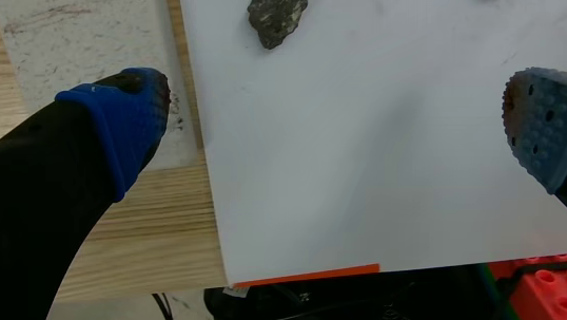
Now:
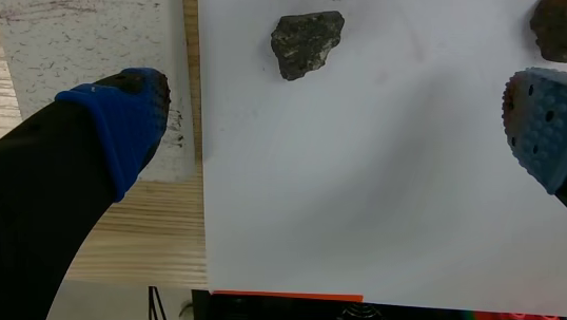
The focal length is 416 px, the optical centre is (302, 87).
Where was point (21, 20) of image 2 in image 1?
[24, 31]
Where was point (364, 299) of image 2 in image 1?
[381, 268]
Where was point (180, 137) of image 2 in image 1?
[180, 120]
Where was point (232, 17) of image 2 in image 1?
[211, 3]
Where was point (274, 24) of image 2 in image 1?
[249, 1]
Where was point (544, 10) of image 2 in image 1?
out of view
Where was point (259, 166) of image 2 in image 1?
[257, 143]
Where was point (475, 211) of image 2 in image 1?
[466, 155]
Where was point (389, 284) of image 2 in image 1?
[401, 247]
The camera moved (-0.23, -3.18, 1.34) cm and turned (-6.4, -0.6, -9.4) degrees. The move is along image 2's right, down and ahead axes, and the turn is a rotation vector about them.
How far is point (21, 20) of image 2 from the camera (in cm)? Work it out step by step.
In image 1: (24, 31)
Lens distortion: small
Corrected for the turn = (24, 31) rotated by (6.4, 0.6, 9.4) degrees = (40, -62)
Disparity in y = -62 - 20 = -82 px
Pixels from centre = -62 - 87 = -149 px
Depth = (focal length · move down - pixels from centre · move ahead) / disparity = (416 · (-3.18) - (-149) · 1.34) / (-82) = (-1322.88 - (-199.66)) / (-82) = -1123.22 / (-82) = 13.7 cm
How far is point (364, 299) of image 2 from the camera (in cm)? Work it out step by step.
In image 1: (381, 268)
Lens distortion: small
Corrected for the turn = (381, 268) rotated by (6.4, 0.6, 9.4) degrees = (356, 226)
Disparity in y = 226 - 299 = -73 px
Pixels from centre = 226 - 87 = 139 px
Depth = (focal length · move down - pixels from centre · move ahead) / disparity = (416 · (-3.18) - 139 · 1.34) / (-73) = (-1322.88 - 186.26) / (-73) = -1509.14 / (-73) = 20.7 cm
